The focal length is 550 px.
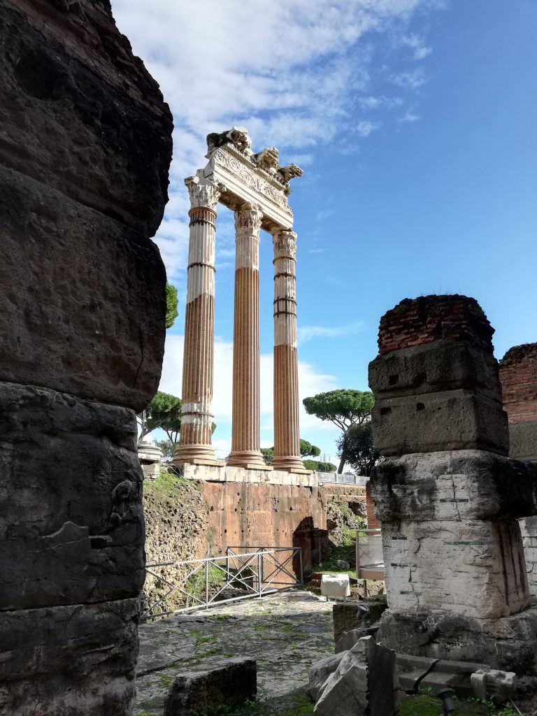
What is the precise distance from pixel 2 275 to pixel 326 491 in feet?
63.0

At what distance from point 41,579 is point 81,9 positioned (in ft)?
5.45

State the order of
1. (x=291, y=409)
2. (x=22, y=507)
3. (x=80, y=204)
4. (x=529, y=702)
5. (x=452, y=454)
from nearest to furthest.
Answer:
(x=22, y=507) → (x=80, y=204) → (x=529, y=702) → (x=452, y=454) → (x=291, y=409)

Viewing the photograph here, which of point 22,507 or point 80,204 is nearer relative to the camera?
point 22,507

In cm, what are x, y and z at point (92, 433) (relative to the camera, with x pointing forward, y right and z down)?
(144, -46, 20)

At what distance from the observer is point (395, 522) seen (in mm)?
4266

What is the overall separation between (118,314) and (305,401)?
48.3 meters

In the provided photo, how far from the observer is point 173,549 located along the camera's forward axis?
35.7 ft

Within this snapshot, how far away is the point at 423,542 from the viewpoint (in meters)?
4.10

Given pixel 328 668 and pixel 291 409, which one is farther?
pixel 291 409

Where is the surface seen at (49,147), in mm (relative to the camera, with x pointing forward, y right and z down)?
(1523, -609, -584)

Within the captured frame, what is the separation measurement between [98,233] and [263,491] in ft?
43.6

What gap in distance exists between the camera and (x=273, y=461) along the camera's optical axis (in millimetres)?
17031

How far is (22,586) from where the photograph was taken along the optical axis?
124 centimetres

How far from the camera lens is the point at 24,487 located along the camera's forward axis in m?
1.27

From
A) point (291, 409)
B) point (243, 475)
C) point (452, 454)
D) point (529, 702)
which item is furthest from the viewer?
point (291, 409)

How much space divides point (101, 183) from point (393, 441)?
340 cm

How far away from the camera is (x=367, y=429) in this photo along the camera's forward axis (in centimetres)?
4084

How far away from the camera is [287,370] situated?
1764 cm

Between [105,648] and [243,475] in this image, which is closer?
[105,648]

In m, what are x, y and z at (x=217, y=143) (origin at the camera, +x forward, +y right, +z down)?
(16.64, -1.54, -6.51)

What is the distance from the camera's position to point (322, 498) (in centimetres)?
1673

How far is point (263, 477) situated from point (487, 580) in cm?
1114
